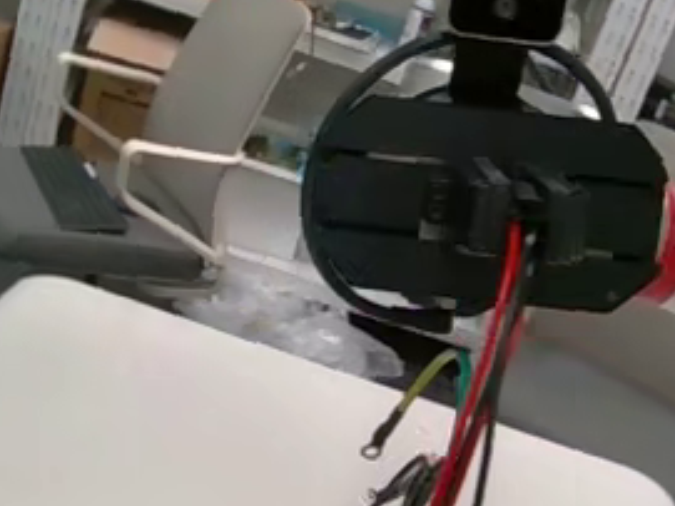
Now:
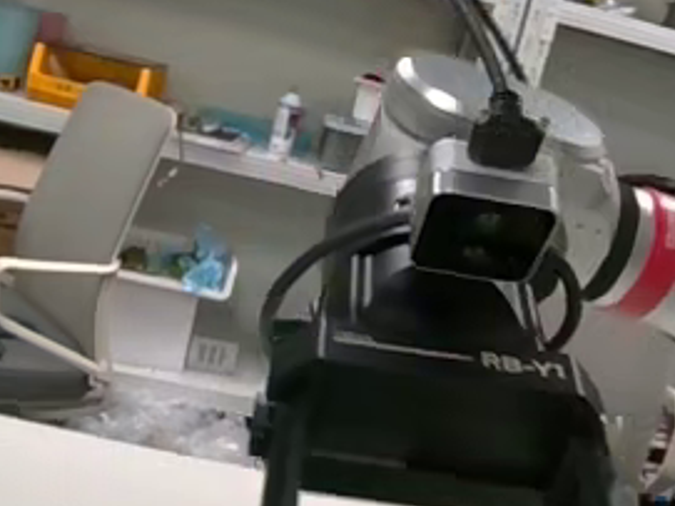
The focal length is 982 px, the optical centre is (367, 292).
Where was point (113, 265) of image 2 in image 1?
[237, 156]
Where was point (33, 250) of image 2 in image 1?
[163, 134]
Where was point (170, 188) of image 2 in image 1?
[298, 80]
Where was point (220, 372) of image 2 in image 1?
hidden
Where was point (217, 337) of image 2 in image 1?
hidden
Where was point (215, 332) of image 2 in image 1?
hidden
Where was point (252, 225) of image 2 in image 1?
hidden
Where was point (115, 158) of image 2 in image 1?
[248, 51]
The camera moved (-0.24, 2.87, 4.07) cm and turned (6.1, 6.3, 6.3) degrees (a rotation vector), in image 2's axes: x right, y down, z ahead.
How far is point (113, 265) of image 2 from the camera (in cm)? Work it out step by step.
Same point in image 1: (237, 156)
Lens distortion: small
Corrected for the turn = (237, 156) rotated by (-6.1, -6.3, -6.3) degrees = (118, 281)
Shift in y = 281 - 265 = 16 px
Pixels from centre = 281 - 292 = -11 px
Depth = (focal length * move down - pixels from centre * move ahead) / shift = (982 * 2.87 - (-11) * 4.07) / 16 = (2818.34 - (-44.77)) / 16 = 2863.11 / 16 = 178.9 cm
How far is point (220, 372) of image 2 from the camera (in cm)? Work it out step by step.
Same point in image 1: hidden, so can't triangulate
Depth by eye ~ 290.4 cm
